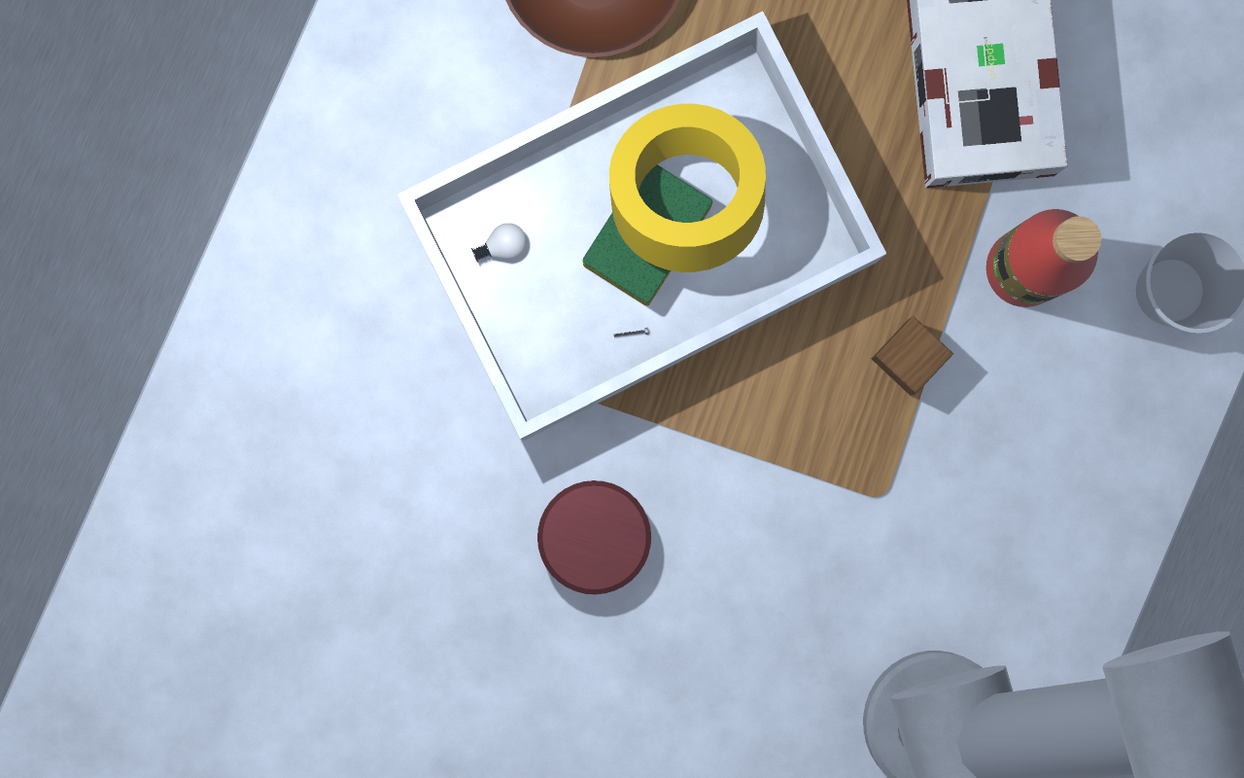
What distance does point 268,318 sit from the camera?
198.5 cm

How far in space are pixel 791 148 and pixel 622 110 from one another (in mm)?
132

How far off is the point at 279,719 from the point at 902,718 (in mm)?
490

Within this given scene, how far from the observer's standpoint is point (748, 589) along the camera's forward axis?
6.489ft

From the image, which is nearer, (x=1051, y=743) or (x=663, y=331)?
(x=1051, y=743)

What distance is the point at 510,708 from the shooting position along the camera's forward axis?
1974 mm

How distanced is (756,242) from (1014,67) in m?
0.232

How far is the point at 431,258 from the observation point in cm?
190.9

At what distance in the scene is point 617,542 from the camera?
1944 mm

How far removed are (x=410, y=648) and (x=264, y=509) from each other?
153mm

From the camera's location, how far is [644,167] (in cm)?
192.8

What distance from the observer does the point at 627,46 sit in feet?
6.404

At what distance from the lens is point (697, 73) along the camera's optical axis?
1.987 metres

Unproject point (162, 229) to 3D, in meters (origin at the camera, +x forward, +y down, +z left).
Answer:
(2.696, -0.164, 0.474)

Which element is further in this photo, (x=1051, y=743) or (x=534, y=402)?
(x=534, y=402)

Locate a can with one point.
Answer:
[594, 537]

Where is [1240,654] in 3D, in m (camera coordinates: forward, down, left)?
(2.681, 0.273, -0.635)
